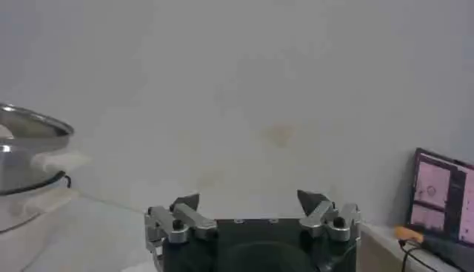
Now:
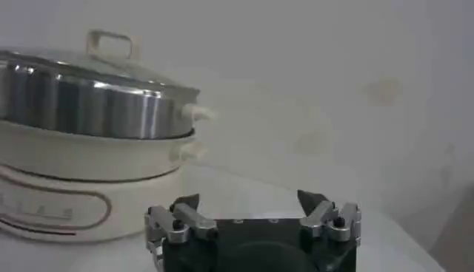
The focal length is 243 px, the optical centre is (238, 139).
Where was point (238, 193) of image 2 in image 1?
[126, 235]
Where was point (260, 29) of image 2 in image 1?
[167, 66]
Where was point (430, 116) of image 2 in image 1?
[317, 161]
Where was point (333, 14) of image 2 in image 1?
[237, 62]
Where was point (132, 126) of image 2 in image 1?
out of view
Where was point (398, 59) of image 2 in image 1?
[291, 109]
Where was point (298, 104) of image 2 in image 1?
[202, 143]
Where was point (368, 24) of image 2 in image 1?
[267, 74]
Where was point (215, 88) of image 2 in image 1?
[118, 120]
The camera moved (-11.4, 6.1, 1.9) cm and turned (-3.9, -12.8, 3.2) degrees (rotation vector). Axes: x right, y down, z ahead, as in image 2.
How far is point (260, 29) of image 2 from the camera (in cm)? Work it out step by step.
Same point in image 1: (167, 66)
Lens distortion: small
Corrected for the turn = (167, 66) rotated by (3.9, 12.8, -3.2) degrees = (218, 53)
Disparity in x = 218 - 260 = -42 px
Pixels from centre = 218 - 238 = -20 px
Depth = (focal length * move right - pixels from centre * move ahead) / disparity = (243 * (-11.4) - (-20) * 1.9) / (-42) = (-2770.2 - (-38)) / (-42) = -2732.2 / (-42) = 65.1 cm
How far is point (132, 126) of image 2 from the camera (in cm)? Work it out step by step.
Same point in image 1: out of view, so can't triangulate
Estimated depth: about 29.7 cm
